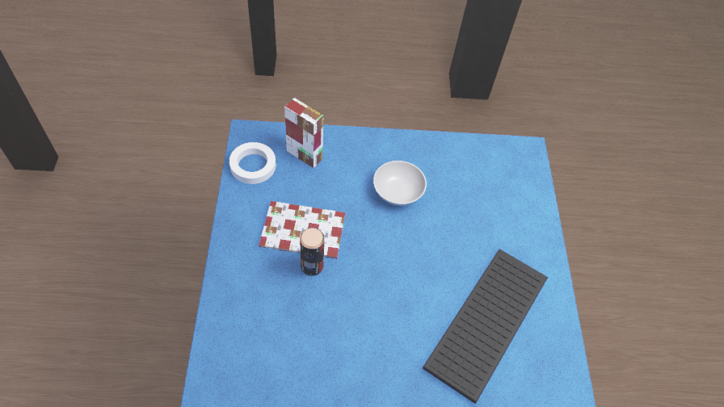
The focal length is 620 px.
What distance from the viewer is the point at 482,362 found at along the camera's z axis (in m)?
1.32

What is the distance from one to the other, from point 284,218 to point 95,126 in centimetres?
161.9

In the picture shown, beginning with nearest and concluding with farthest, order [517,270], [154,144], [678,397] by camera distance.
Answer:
[517,270]
[678,397]
[154,144]

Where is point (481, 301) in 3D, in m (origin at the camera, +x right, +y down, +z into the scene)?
(0.272, 0.222, 1.404)

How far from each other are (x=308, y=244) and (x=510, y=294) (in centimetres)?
48.0

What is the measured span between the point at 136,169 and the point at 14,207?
0.48 m

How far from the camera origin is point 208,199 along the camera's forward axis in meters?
2.56

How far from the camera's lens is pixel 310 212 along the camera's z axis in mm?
1515

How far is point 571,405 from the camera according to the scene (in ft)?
4.27

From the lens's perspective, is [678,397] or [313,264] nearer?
[313,264]

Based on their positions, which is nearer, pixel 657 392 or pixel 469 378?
pixel 469 378

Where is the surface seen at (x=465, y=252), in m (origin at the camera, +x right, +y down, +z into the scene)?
(0.248, 0.118, 1.493)

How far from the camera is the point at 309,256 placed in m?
1.35

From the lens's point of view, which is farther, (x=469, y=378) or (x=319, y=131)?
(x=319, y=131)

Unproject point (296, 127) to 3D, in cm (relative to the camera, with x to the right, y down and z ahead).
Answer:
(-16.1, -18.7, 151.5)

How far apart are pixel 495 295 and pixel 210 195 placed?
150.4 centimetres

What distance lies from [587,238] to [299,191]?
4.935ft

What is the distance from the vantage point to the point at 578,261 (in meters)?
2.51

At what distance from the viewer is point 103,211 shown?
249.2 cm

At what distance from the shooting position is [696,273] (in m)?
2.52

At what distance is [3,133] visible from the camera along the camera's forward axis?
93.68 inches

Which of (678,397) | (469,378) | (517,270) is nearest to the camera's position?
(469,378)

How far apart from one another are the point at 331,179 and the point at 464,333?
51.3cm
